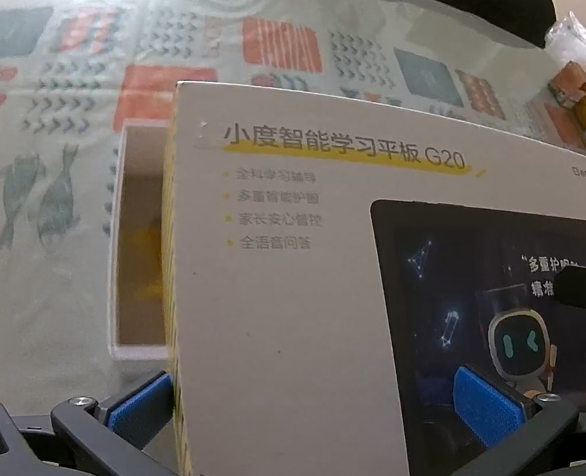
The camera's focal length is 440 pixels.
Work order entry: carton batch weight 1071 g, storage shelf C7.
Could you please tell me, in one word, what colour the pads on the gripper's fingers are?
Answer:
Blue
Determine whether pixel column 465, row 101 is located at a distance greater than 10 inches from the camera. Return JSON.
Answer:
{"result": true}
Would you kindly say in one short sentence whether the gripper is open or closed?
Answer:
The gripper is open, with its fingers spread apart.
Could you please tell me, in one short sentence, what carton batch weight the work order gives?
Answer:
The carton batch weight is given as 1071 g.
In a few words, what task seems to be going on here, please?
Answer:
Handling a tablet's packaging box
